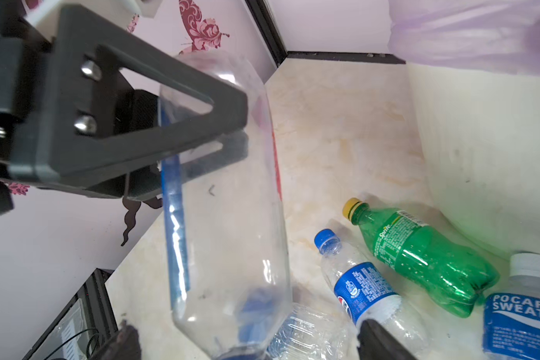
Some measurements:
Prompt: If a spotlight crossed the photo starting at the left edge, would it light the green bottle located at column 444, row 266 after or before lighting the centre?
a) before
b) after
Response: b) after

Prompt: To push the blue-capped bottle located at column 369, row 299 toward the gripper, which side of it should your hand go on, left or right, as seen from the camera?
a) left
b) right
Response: b) right

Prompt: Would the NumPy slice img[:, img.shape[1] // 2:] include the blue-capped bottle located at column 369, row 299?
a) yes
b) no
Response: a) yes

